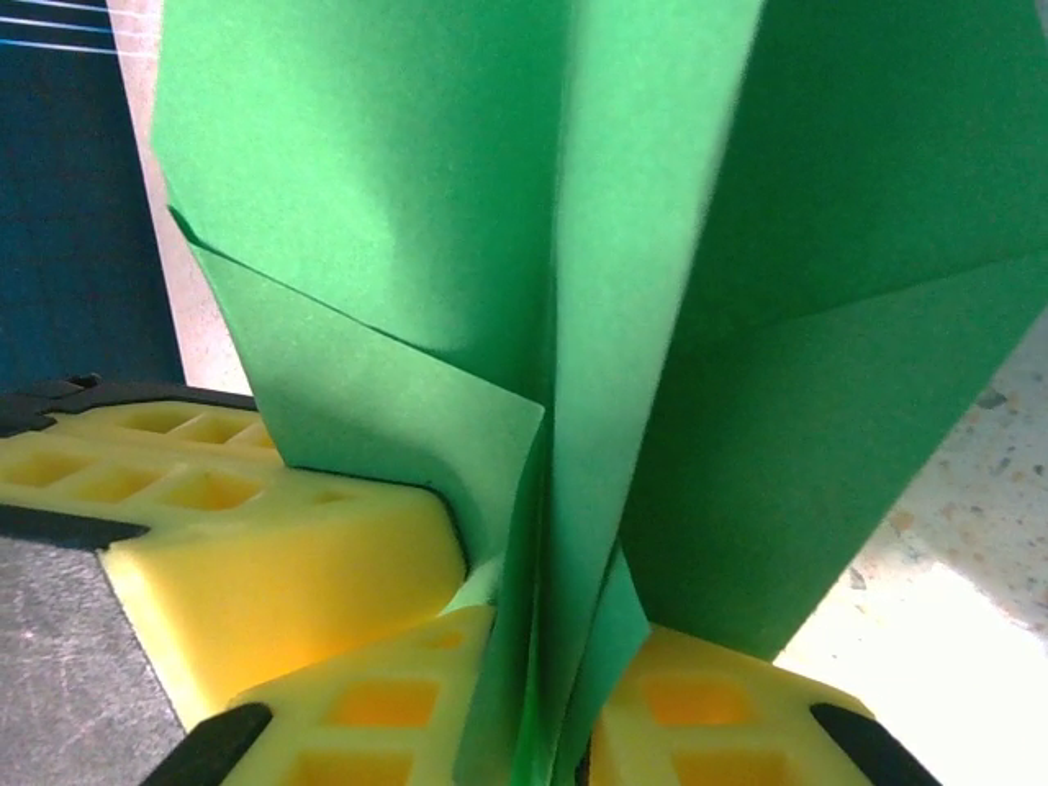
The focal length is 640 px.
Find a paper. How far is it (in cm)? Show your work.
Position in the image: (470, 228)
Edges: (256, 393), (975, 393)
Size in the image = 975 − 256 = 719 px
True size ≈ 9.4 cm
Depth = focal length × true size ÷ size in the image = 640 × 9.4 ÷ 719 = 8.4 cm
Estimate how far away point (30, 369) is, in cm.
58.2
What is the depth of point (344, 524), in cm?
7.8
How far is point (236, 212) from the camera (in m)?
0.080
